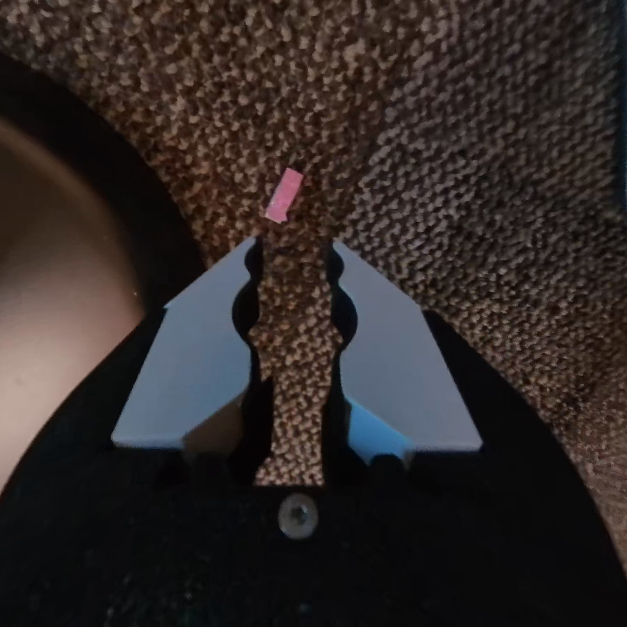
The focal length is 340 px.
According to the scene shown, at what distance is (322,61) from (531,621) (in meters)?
0.173

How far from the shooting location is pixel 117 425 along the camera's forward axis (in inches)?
2.60

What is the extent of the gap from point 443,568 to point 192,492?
1.41 inches

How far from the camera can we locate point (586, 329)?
0.231m

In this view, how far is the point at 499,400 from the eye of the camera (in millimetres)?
76

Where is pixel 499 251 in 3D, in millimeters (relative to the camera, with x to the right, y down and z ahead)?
(102, -37, 195)

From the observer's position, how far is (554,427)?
10.26 inches

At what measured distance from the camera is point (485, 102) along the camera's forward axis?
0.160 m

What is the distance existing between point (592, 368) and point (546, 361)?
3.8 cm

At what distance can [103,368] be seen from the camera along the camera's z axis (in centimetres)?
7.6

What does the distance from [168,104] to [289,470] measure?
0.692 ft

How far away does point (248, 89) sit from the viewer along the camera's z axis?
0.447 ft

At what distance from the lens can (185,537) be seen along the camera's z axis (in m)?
0.050

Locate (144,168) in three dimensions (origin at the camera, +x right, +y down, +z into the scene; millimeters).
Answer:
(-73, -63, 138)

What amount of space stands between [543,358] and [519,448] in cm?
19.8

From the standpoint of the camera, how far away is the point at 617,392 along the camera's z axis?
0.260 m

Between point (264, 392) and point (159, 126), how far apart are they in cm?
14.4

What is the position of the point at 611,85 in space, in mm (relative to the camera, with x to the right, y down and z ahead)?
(148, -116, 170)
